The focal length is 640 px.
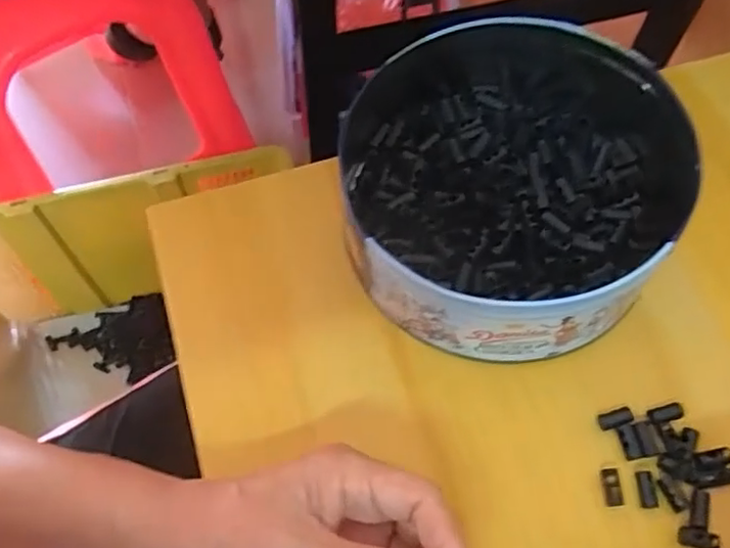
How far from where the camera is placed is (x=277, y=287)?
39.2 centimetres

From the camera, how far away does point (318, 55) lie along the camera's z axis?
0.913 meters

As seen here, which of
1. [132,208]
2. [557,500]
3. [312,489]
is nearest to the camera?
[312,489]

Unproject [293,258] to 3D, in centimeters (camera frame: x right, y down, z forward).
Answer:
(-4.4, -1.0, 39.5)

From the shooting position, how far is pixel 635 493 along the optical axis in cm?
33.2

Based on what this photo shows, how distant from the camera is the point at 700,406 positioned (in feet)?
1.145

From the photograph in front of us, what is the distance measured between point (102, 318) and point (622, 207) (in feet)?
2.514

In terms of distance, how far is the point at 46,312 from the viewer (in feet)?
2.948

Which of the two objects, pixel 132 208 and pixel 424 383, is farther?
pixel 132 208

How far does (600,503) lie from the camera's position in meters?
0.331

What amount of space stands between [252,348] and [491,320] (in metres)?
0.146

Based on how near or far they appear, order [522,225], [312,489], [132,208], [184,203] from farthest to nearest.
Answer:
[132,208]
[184,203]
[522,225]
[312,489]

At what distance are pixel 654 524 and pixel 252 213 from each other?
28.7 cm

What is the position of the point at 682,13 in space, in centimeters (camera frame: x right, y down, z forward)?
(28.9, -23.7, 58.5)

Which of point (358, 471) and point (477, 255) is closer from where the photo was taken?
point (358, 471)

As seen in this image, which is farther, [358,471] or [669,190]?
[669,190]

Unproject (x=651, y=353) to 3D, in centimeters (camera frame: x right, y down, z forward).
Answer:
(16.1, 4.4, 36.1)

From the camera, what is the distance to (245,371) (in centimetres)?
37.5

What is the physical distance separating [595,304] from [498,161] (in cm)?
11.7

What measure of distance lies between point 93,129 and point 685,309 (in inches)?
38.76

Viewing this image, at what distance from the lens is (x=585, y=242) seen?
1.205ft

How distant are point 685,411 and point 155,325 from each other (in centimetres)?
75.6

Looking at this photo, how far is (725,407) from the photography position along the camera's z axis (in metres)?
0.349
